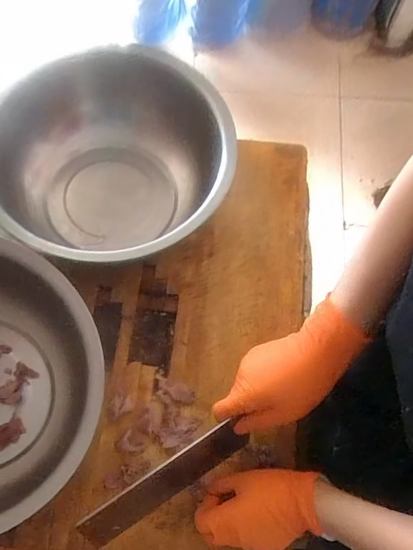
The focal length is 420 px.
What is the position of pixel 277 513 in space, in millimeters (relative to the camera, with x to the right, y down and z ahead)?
(77, 258, 414)

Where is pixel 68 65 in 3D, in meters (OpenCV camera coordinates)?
(-0.202, -0.274, 0.672)

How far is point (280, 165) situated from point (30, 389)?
1.729 ft

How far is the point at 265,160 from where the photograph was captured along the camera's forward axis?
0.766m

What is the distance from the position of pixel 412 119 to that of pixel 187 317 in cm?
167.8

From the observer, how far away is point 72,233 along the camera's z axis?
67.3 centimetres

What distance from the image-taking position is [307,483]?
424mm

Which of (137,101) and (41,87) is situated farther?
(137,101)

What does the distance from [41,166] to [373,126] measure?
5.364 feet

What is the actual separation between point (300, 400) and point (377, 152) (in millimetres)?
1682

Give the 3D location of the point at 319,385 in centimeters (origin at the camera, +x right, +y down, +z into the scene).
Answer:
(11.0, 11.6, 42.1)

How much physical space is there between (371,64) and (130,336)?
6.366 feet

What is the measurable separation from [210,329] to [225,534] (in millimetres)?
284

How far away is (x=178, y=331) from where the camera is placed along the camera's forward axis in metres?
0.612

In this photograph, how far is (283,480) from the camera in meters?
0.431

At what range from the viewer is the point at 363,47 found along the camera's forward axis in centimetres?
217.8

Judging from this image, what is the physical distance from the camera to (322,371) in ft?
1.384

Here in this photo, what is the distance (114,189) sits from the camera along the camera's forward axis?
0.730 meters

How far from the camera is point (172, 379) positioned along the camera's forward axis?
1.850 ft
